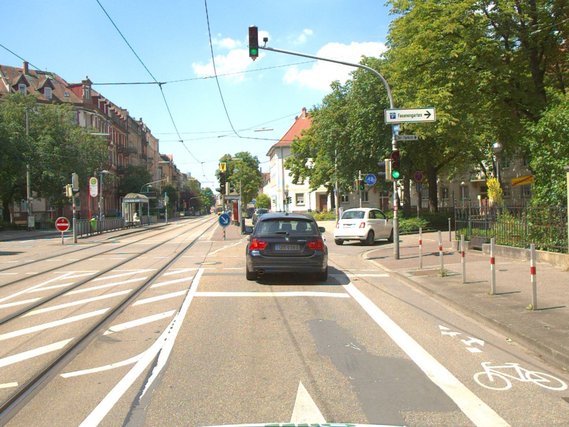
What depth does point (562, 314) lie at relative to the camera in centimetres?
755

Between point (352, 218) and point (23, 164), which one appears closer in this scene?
point (352, 218)

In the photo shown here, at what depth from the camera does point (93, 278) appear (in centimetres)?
1316

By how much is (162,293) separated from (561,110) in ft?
29.7

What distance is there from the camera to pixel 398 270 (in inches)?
534

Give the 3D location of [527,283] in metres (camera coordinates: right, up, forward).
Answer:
(4.35, -1.20, 10.34)

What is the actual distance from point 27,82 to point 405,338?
8225 cm

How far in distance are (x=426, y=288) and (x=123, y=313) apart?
5.81m

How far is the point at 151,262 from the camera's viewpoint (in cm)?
1665

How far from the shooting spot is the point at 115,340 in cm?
662

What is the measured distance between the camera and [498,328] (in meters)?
7.60

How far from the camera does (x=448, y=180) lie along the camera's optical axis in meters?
71.6

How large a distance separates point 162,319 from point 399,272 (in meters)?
6.86

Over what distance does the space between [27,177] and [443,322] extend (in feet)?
160

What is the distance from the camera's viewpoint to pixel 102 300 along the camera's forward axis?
31.6 feet

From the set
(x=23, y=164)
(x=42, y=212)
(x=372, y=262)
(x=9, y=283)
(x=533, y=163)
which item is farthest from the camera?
(x=42, y=212)

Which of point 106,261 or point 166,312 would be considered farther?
point 106,261

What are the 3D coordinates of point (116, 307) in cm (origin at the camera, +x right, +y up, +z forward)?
(-258, -137, 880)

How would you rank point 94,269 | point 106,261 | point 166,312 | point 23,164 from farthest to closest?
point 23,164 → point 106,261 → point 94,269 → point 166,312

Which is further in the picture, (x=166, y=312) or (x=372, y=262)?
(x=372, y=262)

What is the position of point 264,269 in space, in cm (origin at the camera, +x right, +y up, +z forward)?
(-39, -105, 1135)

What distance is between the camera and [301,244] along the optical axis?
450 inches

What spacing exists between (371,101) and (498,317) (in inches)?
1205
